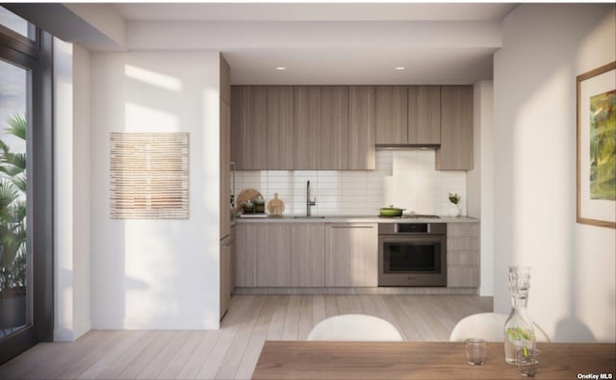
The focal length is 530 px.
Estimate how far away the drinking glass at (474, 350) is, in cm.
175.8
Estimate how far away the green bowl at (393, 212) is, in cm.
656.6
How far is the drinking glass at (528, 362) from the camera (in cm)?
167.4
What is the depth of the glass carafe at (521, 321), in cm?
168.5
